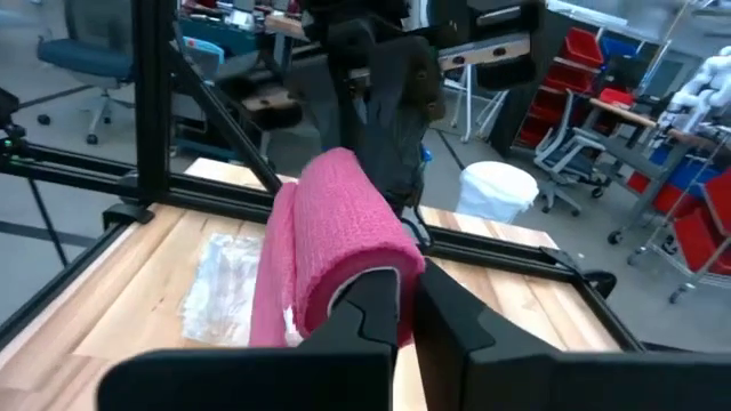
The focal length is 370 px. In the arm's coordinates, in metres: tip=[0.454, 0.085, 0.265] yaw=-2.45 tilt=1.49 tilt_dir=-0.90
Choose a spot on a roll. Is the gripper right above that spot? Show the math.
Roll: at (344, 230)
Where the gripper would land: below the picture
Gap right in the picture ≈ -0.020 m
Gap up in the picture ≈ -0.004 m
Picture right, in the arm's axes = (cos(yaw), sin(yaw)) = (cos(-2.45), sin(-2.45)) = (-0.770, -0.638)
Picture up, in the arm's axes = (-sin(yaw), cos(yaw)) = (0.638, -0.770)
Move = gap right × picture right + gap up × picture up = -0.020 × (-0.770, -0.638) + (-0.004) × (0.638, -0.770) = (0.013, 0.016) m
Goal = tip + move = (0.454, 0.085) + (0.013, 0.016) = (0.467, 0.101) m
Length of the move = √(0.013² + 0.016²) = 0.021 m
Lined up (within 0.02 m)? 0.021 ≥ 0.02, so no
